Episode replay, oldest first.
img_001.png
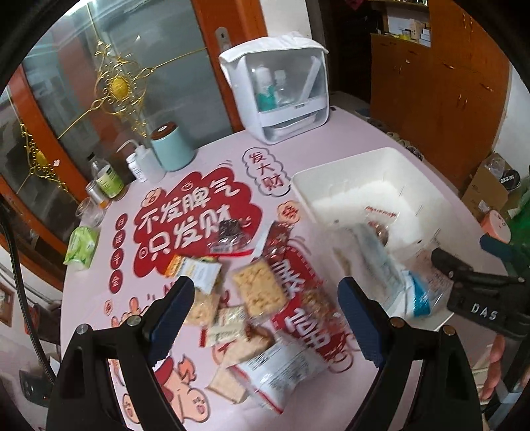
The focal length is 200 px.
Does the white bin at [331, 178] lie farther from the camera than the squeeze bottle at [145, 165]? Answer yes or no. no
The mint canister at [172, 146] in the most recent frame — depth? 52.7 cm
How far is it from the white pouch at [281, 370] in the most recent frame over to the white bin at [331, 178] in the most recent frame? 33.2 cm
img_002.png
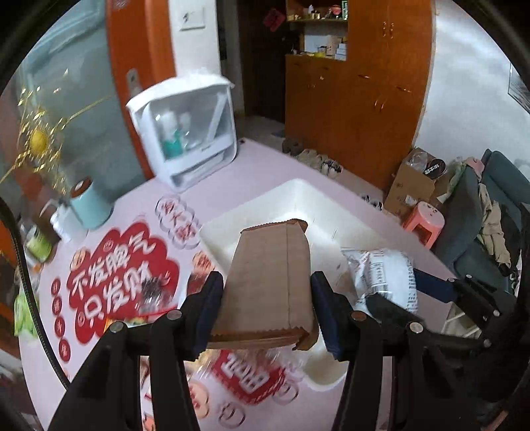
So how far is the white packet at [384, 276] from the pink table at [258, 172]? 51.8 cm
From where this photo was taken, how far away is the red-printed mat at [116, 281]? 36.1 cm
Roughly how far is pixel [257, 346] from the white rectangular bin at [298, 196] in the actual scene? 38.7 cm
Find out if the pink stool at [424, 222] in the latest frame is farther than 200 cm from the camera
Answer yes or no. no
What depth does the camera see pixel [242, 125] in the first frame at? 66.9 cm
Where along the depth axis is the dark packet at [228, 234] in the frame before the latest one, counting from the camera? 38.3 cm
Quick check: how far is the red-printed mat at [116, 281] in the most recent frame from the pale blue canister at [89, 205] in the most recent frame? 25.5 cm
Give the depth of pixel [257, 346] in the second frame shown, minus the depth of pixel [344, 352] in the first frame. -14.5 cm
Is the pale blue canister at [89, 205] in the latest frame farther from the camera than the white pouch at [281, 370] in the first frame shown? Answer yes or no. yes
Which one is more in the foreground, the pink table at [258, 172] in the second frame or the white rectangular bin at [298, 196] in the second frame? the white rectangular bin
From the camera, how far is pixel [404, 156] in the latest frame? 133.3 cm
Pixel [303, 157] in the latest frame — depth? 200.7 cm
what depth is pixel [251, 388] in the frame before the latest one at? 20.0 cm
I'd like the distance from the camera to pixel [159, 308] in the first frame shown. 7.9 cm
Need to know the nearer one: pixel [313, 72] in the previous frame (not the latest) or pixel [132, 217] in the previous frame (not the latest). pixel [313, 72] in the previous frame (not the latest)
